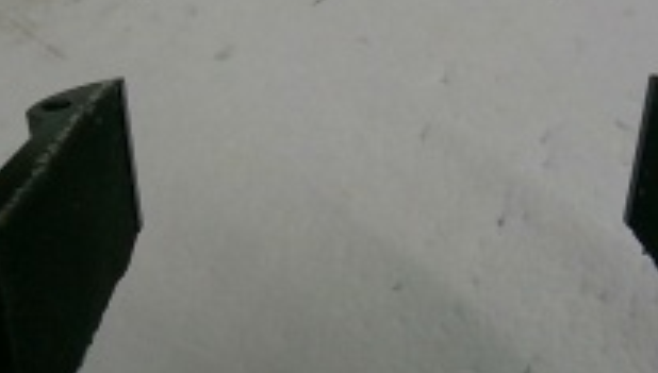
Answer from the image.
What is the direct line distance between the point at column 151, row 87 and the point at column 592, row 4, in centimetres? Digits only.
12.0
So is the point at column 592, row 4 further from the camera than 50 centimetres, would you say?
no
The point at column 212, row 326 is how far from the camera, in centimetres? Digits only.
13.3
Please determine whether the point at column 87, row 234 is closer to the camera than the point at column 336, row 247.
yes
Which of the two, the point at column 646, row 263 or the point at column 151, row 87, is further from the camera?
point at column 151, row 87
